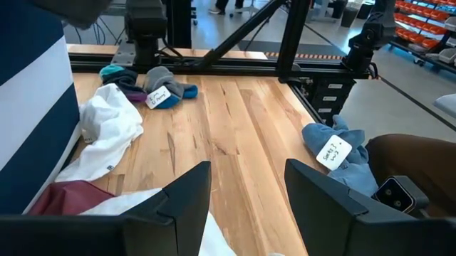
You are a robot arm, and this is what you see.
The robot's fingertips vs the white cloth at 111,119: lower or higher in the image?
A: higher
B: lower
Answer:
B
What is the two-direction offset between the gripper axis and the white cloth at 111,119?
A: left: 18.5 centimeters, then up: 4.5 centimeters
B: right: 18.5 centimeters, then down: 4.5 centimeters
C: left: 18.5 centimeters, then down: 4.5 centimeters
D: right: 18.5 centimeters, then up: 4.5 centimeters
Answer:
C
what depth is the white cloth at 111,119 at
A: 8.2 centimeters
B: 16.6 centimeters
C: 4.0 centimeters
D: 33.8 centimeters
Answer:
D
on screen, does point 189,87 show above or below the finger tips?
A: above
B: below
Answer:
A
